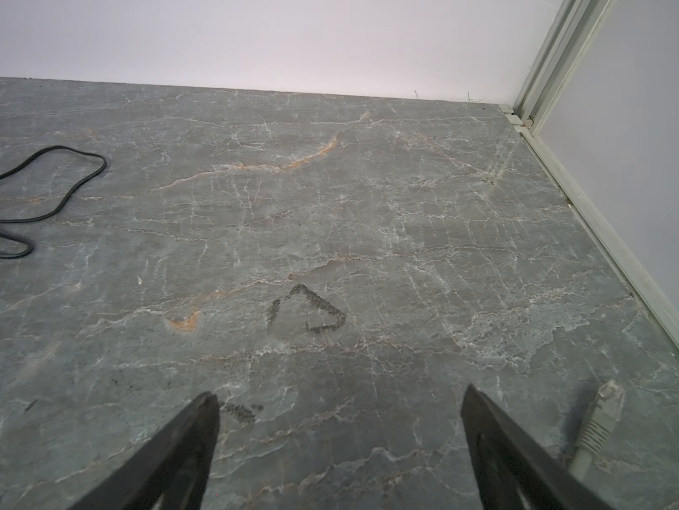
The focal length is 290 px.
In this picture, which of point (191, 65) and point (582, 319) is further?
point (191, 65)

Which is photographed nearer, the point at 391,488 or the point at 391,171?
the point at 391,488

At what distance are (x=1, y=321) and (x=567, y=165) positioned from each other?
54.5 centimetres

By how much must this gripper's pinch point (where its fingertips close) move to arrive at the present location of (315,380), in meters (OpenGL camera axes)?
(-0.013, -0.018, -0.067)

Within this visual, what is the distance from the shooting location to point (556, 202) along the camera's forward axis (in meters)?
0.262

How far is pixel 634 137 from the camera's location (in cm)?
27.9

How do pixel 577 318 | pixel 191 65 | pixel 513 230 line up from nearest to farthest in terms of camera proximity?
pixel 577 318
pixel 513 230
pixel 191 65

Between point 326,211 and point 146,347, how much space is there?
15.1 cm

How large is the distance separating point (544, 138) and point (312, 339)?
1.387 ft

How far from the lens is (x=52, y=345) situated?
168 mm

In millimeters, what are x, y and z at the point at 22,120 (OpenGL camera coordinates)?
(-337, 134, -301)

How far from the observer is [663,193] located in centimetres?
25.7

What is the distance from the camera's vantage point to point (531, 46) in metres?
0.362

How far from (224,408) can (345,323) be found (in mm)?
79

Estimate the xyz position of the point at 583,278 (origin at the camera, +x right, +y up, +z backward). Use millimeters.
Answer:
(182, -16, -213)

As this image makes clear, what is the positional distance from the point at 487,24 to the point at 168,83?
41.6 centimetres

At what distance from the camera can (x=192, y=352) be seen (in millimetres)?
169

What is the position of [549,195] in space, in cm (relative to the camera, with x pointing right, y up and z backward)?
(19.9, 5.3, -26.8)

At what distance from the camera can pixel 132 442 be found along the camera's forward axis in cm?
14.3

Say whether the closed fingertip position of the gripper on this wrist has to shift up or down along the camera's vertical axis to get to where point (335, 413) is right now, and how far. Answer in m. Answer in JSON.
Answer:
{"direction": "down", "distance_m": 0.031}

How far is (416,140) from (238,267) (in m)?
0.228

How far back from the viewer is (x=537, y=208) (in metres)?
0.255

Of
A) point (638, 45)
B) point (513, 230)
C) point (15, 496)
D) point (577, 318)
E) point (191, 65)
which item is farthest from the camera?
point (191, 65)

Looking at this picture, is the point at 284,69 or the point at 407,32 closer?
the point at 407,32

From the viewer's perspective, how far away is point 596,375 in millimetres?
172

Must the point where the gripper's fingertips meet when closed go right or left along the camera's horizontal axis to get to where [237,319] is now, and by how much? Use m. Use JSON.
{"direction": "left", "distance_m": 0.064}

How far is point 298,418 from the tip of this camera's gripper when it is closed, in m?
0.068
